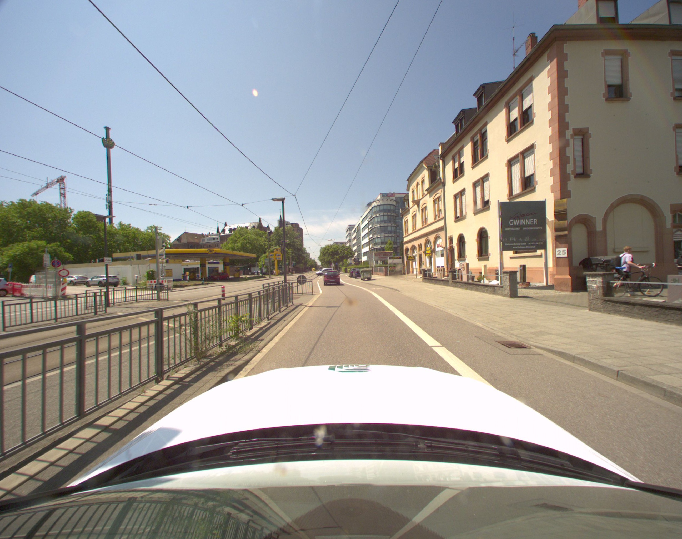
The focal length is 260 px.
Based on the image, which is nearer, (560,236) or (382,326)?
(382,326)

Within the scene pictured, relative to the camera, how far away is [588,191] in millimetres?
11366

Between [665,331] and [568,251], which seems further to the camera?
[568,251]

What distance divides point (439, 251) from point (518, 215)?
1450cm

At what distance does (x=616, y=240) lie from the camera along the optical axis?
11.6 meters

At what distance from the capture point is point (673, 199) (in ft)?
37.6

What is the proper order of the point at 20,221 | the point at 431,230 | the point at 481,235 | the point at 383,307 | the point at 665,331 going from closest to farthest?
the point at 665,331 < the point at 383,307 < the point at 481,235 < the point at 431,230 < the point at 20,221

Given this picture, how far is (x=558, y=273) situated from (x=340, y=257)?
223 ft

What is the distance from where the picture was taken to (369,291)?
1689 cm

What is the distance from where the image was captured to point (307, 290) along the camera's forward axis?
18786 mm

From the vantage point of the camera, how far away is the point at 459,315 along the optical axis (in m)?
7.89

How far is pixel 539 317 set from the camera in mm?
6689

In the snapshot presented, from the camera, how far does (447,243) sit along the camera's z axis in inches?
921

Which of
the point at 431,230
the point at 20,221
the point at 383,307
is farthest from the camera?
the point at 20,221

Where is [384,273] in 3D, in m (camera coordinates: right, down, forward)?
(6.00, 0.76, 39.94)

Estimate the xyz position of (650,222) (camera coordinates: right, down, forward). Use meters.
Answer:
(13.84, -2.02, 11.58)

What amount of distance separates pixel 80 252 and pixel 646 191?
92972 mm

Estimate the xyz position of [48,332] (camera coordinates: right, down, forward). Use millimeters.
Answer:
(-8812, 1891, 7554)

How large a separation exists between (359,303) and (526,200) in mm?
10559

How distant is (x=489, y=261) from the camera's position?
16.9m

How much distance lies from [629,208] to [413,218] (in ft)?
76.5

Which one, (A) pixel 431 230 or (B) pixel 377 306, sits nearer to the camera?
(B) pixel 377 306

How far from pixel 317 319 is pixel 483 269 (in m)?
12.0
